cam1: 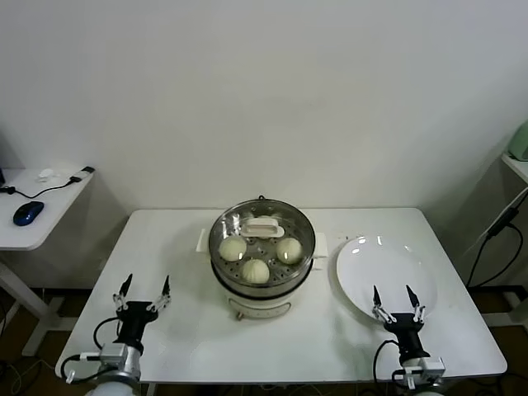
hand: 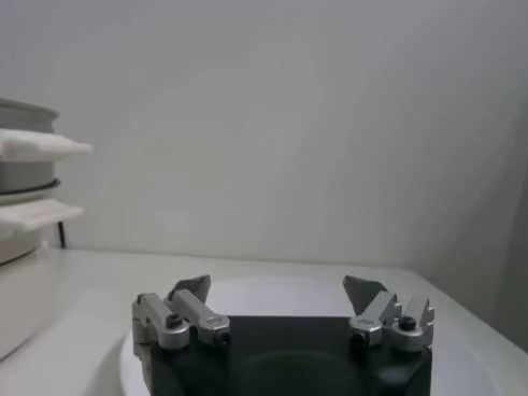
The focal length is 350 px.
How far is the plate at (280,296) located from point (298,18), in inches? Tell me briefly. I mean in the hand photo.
Best guess: 17.4 inches.
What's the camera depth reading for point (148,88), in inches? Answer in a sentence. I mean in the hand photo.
The depth is 23.6 inches.
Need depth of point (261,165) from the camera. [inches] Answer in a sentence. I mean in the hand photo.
I'd estimate 24.4 inches.
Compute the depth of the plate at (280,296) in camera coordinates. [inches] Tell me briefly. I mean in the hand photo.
17.9 inches or so.
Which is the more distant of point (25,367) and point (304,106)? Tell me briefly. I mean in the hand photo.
point (304,106)
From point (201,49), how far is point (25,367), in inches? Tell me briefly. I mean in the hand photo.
~19.7 inches
